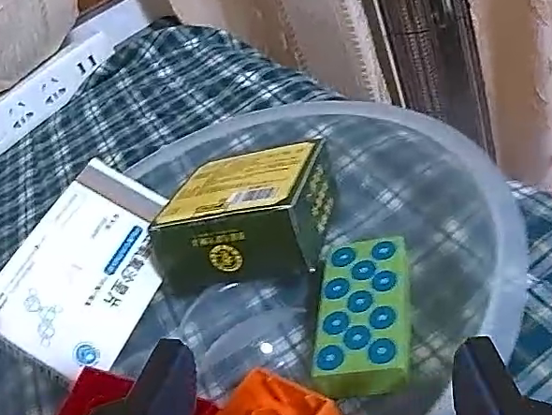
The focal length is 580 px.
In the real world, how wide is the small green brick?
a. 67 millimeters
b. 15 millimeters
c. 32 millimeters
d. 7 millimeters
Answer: c. 32 millimeters
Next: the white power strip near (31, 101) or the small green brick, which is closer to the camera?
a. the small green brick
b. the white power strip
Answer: a. the small green brick
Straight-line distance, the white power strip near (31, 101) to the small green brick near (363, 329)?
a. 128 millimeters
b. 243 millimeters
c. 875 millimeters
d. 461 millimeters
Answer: d. 461 millimeters
